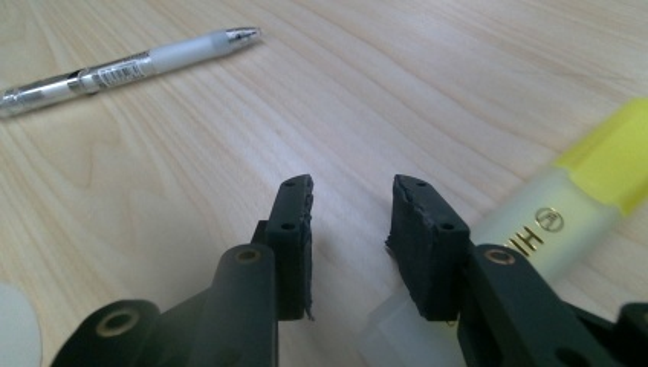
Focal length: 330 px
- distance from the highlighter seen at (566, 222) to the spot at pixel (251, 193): 10.7 cm
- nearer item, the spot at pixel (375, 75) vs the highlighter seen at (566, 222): The highlighter seen at (566, 222)
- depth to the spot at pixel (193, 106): 15.5 cm
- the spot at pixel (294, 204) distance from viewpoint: 8.3 cm
